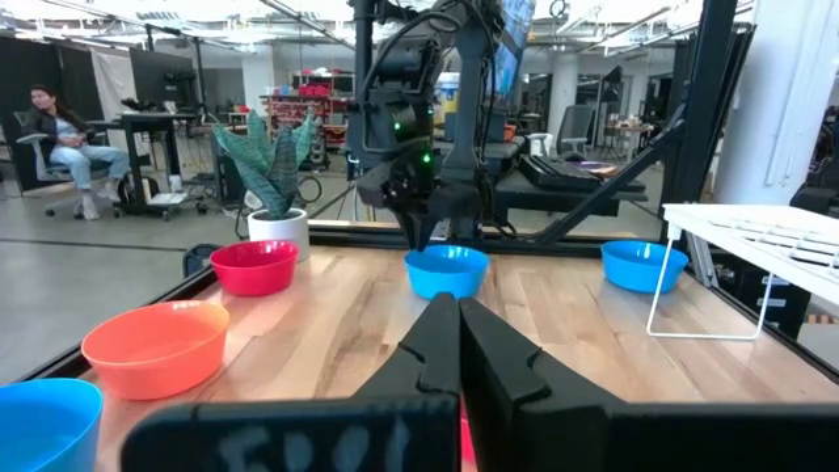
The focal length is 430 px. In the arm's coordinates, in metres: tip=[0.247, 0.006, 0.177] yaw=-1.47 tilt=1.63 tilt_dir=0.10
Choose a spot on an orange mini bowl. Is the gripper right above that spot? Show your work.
Orange mini bowl: pixel (159, 369)
Where the gripper would land: below the picture
Error right in the picture ≈ -0.207 m
Error up in the picture ≈ 0.175 m
Picture right, in the arm's axes = (cos(yaw), sin(yaw)) = (cos(-1.47), sin(-1.47)) = (0.101, -0.995)
Picture up, in the arm's axes = (-sin(yaw), cos(yaw)) = (0.995, 0.101)
Move = error right × picture right + error up × picture up = -0.207 × (0.101, -0.995) + 0.175 × (0.995, 0.101) = (0.153, 0.224) m
Target = tip + move = (0.247, 0.006) + (0.153, 0.224) = (0.400, 0.230) m
Length of the move = √(0.153² + 0.224²) = 0.271 m
Lined up (within 0.02 m)? 0.271 ≥ 0.02, so no
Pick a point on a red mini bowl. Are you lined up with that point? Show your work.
Red mini bowl: pixel (245, 273)
Where the gripper would land: below the picture
Error right in the picture ≈ -0.205 m
Error up in the picture ≈ 0.335 m
Picture right, in the arm's axes = (cos(yaw), sin(yaw)) = (cos(-1.47), sin(-1.47)) = (0.101, -0.995)
Picture up, in the arm's axes = (-sin(yaw), cos(yaw)) = (0.995, 0.101)
Move = error right × picture right + error up × picture up = -0.205 × (0.101, -0.995) + 0.335 × (0.995, 0.101) = (0.313, 0.238) m
Target = tip + move = (0.247, 0.006) + (0.313, 0.238) = (0.560, 0.244) m
Length of the move = √(0.313² + 0.238²) = 0.393 m
Lined up (within 0.02 m)? 0.393 ≥ 0.02, so no
